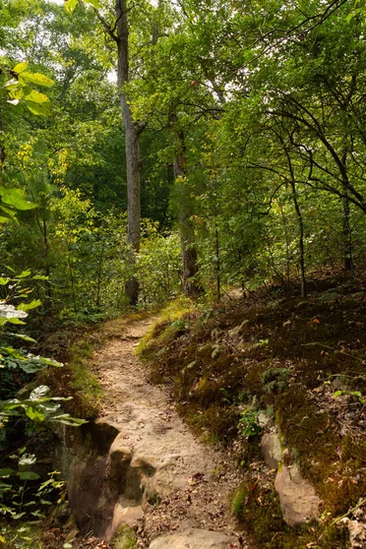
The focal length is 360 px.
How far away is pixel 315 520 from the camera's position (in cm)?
216

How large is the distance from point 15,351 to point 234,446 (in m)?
2.63

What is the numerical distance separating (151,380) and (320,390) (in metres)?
2.95

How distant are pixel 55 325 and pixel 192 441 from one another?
412 cm

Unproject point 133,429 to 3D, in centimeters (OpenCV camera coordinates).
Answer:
(-58, 180, 422)

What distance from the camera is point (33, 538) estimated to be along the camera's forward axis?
3.78 meters

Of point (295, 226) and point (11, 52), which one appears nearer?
point (295, 226)

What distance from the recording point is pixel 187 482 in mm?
3251

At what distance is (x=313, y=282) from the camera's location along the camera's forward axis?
18.5 feet

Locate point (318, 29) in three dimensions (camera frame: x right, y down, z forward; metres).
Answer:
(1.35, -2.46, 3.54)

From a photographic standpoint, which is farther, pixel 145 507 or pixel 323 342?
pixel 323 342

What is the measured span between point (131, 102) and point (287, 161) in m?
5.24

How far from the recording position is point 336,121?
13.6 feet

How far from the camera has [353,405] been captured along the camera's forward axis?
111 inches

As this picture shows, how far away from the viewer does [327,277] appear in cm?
585

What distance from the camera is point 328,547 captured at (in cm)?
197

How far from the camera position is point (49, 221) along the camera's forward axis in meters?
7.06

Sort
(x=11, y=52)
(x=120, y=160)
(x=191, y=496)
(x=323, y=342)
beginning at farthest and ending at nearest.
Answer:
(x=120, y=160) > (x=11, y=52) > (x=323, y=342) > (x=191, y=496)

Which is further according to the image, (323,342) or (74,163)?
(74,163)

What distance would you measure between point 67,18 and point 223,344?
53.0ft

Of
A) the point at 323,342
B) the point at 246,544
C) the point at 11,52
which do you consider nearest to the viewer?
the point at 246,544

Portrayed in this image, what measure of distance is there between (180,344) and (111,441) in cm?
206

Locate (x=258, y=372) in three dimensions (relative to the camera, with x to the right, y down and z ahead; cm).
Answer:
(81, 106, 389)
